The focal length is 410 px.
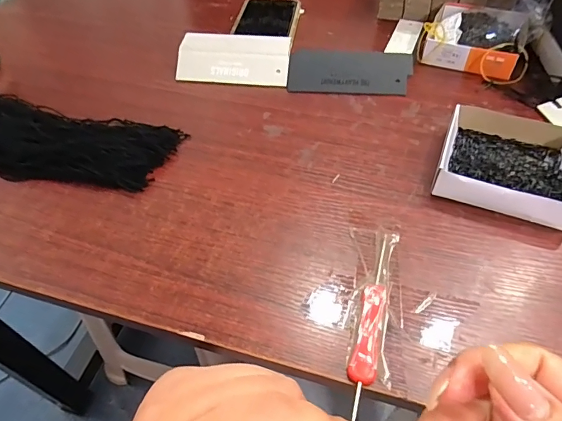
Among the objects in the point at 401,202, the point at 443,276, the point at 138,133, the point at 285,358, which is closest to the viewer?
the point at 285,358

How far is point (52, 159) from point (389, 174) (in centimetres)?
29.2

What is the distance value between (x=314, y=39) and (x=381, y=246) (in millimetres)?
334

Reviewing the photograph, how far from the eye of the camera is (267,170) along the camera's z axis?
1.203 feet

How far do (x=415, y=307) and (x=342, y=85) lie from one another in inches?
10.40

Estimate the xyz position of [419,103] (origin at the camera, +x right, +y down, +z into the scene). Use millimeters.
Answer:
(145, -112, 427)

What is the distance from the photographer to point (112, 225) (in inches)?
12.95

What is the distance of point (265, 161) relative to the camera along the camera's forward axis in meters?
0.376

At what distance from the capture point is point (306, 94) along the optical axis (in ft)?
1.445

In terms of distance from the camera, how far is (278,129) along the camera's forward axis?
40.6 centimetres

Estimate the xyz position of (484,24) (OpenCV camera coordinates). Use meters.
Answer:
(0.235, -0.216, 0.473)

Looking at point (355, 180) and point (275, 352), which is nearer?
point (275, 352)

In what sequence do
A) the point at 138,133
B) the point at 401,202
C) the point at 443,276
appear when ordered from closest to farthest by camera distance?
the point at 443,276
the point at 401,202
the point at 138,133

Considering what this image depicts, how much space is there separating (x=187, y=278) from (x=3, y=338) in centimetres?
46.7

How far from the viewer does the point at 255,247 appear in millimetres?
307

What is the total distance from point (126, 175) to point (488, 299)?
0.981 feet

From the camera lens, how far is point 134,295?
28.5cm

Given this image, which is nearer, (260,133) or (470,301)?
(470,301)

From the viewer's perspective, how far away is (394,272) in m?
0.288

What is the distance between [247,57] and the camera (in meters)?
0.456

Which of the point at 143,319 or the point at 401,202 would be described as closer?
the point at 143,319

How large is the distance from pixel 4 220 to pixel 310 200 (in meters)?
0.254

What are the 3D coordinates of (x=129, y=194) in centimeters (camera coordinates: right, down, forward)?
(-12.8, -1.3, 34.6)
